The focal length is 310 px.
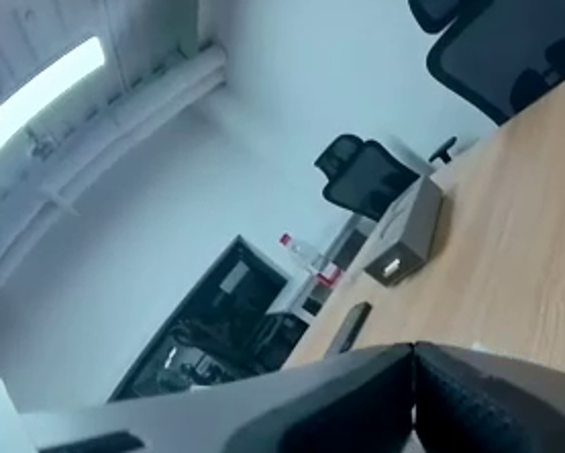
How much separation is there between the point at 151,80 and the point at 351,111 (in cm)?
212.7

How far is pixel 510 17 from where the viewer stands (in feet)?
1.948

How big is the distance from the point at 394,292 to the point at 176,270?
2.699 meters

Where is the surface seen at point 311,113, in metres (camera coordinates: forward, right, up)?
(2.354, 0.186, 0.875)

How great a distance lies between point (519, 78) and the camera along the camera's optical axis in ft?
2.117

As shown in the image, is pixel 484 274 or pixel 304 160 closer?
pixel 484 274

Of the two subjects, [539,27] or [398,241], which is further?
[539,27]

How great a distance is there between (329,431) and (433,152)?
195.2 centimetres

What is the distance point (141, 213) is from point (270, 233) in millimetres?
1220

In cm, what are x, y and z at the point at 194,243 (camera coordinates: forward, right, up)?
(302.0, -80.4, -16.0)

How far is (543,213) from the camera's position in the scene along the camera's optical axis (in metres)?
0.264

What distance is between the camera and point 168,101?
2.590 metres

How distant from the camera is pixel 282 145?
3.037 metres

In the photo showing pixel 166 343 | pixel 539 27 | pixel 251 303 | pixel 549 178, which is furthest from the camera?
pixel 251 303

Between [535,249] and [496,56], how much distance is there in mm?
766

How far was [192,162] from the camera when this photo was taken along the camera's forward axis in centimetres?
317.7

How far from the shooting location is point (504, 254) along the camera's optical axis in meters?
0.295

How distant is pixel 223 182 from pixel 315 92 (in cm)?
137.4

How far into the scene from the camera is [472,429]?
6.7cm

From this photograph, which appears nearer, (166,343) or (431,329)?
(431,329)

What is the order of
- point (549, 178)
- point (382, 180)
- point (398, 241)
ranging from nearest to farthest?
point (549, 178)
point (398, 241)
point (382, 180)

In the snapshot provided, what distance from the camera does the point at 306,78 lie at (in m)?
2.106

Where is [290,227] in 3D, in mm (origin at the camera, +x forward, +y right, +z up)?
(3077, 75, -10)
